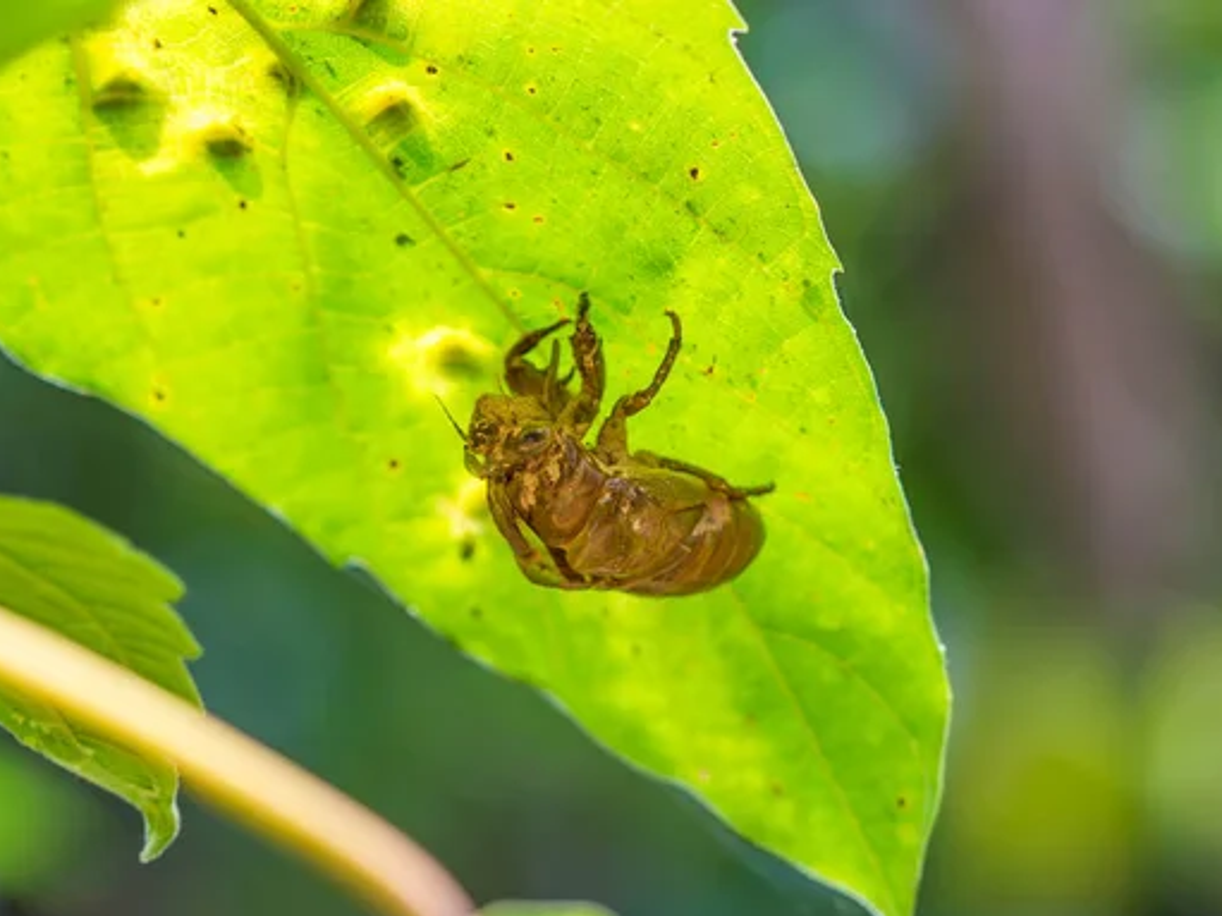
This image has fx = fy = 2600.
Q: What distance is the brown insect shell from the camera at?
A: Roughly 22.4 centimeters.
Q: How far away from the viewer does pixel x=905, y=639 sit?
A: 18.9 centimeters or so.
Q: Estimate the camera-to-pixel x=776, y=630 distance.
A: Approximately 19.6 centimeters.
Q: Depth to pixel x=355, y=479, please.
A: Roughly 19.6 centimeters.
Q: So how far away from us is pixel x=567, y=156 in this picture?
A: 17.5 centimeters from the camera.
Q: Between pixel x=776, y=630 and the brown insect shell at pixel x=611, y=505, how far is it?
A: That's roughly 3.2 centimeters.
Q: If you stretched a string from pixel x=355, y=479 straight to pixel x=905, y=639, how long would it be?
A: I'd say 4.3 centimeters.
